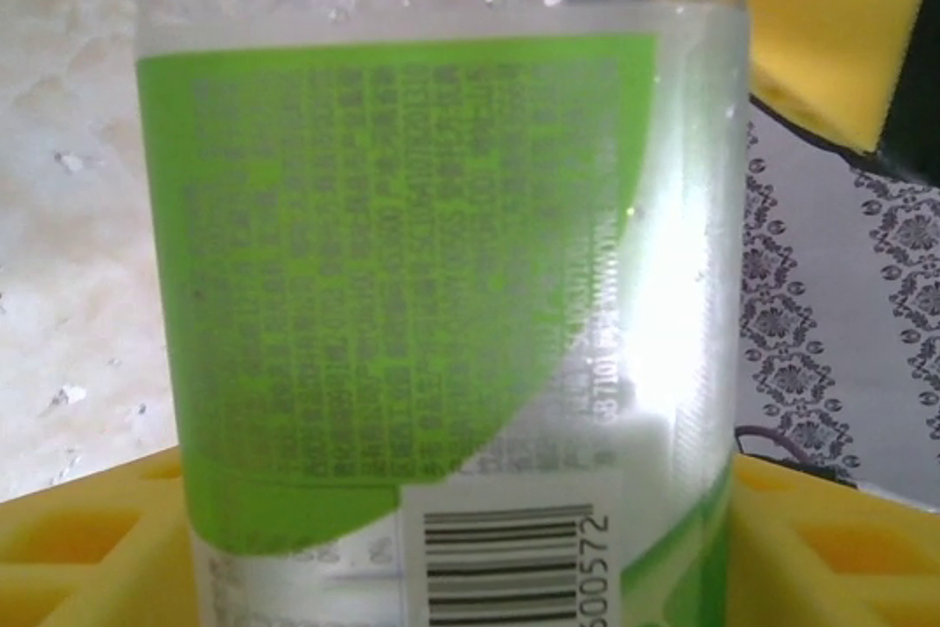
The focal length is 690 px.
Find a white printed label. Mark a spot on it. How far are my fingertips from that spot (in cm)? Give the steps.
Where the fingertips would meet: at (468, 476), depth ≈ 9.4 cm
White printed label: at (512, 556), depth ≈ 5.4 cm
Forward = object depth − fingertip depth = 5.4 − 9.4 = -4.0 cm
Right of the fingertips ≈ 0.3 cm
Down from the fingertips ≈ -0.8 cm
Distance = √(forward² + right² + down²) = √((-4.0)² + 0.3² + (-0.8)²) = 4.1 cm
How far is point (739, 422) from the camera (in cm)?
69.3
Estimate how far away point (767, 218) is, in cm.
62.0
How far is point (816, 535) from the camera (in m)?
0.069
